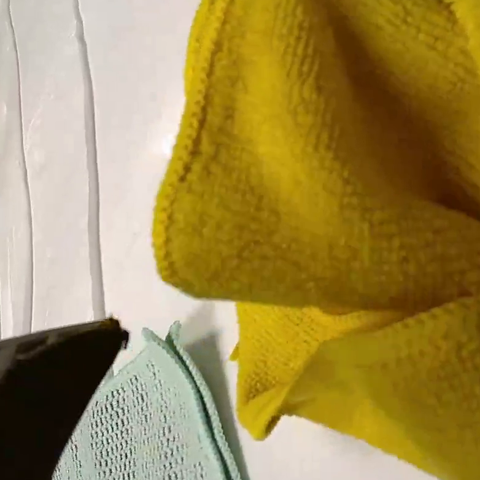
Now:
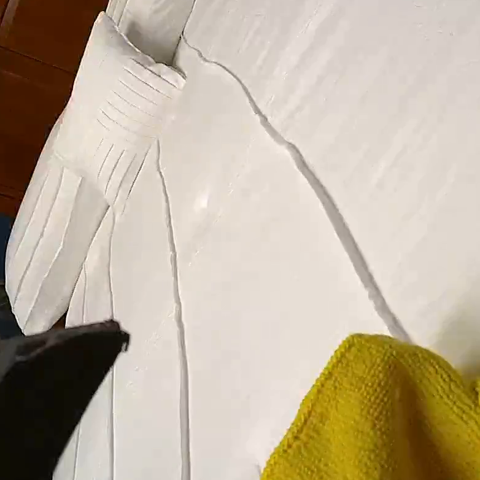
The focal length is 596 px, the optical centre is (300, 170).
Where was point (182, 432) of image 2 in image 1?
[89, 149]
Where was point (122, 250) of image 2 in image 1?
out of view
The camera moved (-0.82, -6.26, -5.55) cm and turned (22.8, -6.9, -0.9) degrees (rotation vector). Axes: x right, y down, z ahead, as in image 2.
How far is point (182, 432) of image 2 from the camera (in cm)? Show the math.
Same point in image 1: (89, 149)
Lens distortion: too large to triangulate
Estimated depth ≈ 50.2 cm
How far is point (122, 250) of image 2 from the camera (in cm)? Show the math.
Same point in image 1: out of view, so can't triangulate
Estimated depth ≈ 113.7 cm
